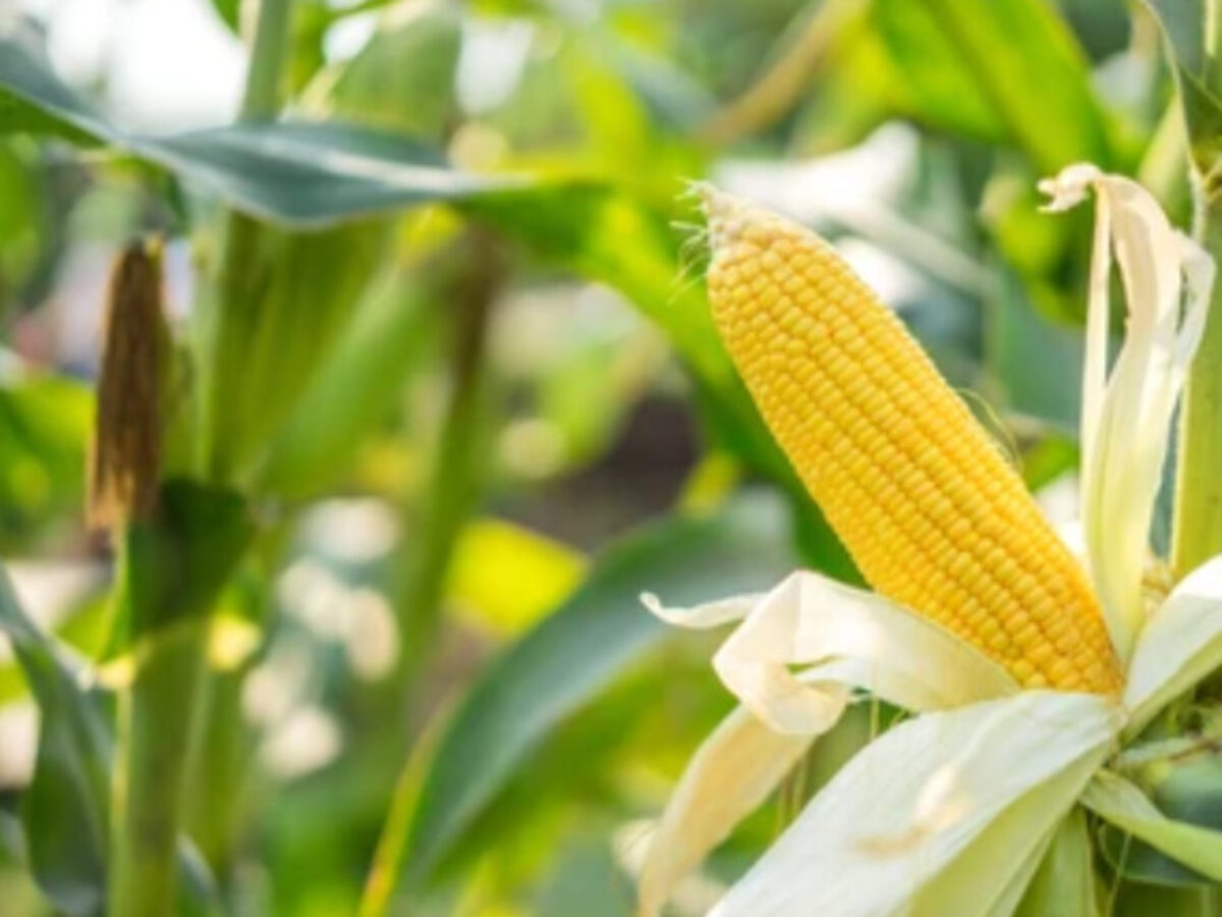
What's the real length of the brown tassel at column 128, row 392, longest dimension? 0.10 metres
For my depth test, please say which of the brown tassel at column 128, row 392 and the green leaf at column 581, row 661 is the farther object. The green leaf
